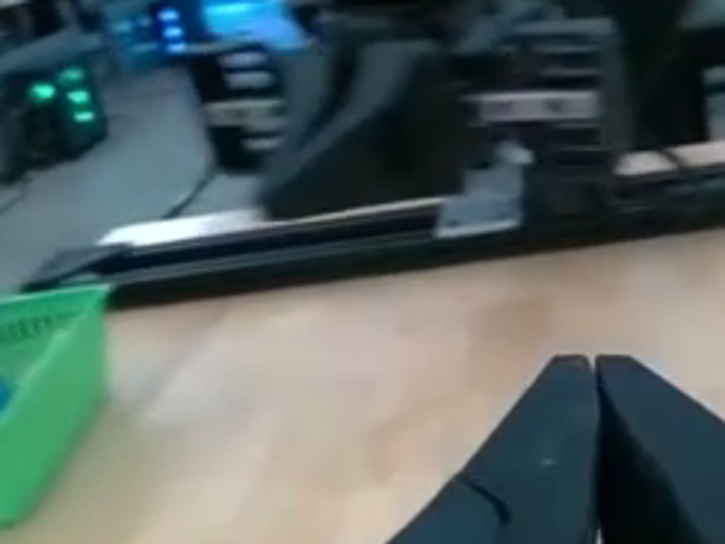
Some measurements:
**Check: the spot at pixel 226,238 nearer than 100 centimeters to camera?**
Yes

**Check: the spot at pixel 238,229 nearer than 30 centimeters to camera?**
No

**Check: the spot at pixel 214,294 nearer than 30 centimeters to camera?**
No

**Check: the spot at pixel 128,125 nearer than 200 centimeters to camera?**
No

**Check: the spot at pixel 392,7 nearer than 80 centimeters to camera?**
Yes

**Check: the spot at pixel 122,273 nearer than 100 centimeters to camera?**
Yes

